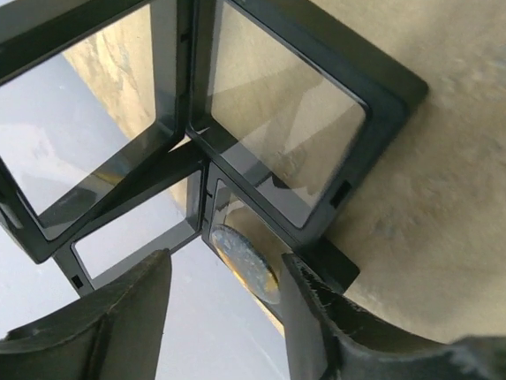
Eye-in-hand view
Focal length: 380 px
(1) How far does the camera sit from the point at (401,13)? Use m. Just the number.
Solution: 0.08
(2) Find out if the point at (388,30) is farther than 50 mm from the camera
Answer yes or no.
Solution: yes
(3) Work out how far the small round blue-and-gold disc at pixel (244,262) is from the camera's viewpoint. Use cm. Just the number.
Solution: 17
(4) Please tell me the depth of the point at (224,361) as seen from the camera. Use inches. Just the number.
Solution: 9
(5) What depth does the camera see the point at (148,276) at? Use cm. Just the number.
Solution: 11
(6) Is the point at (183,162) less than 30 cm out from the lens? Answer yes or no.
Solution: yes
